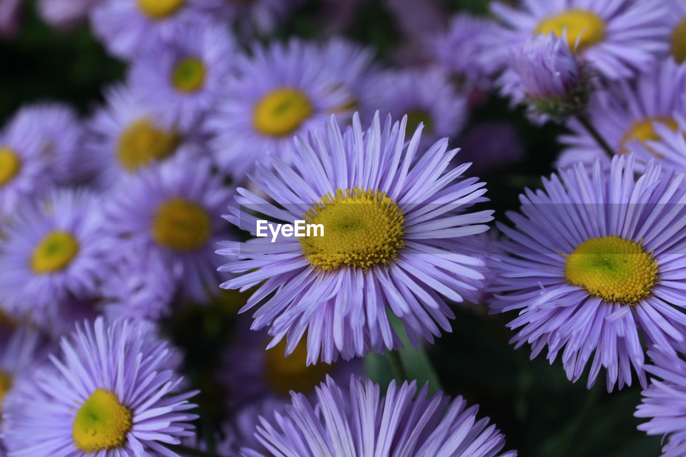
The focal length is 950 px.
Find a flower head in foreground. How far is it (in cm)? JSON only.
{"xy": [359, 240], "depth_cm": 14.4}
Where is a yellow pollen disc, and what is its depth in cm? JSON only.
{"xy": [353, 230], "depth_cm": 14.5}
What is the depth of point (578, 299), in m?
0.140
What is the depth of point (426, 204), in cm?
14.6
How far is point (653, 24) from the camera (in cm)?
18.5
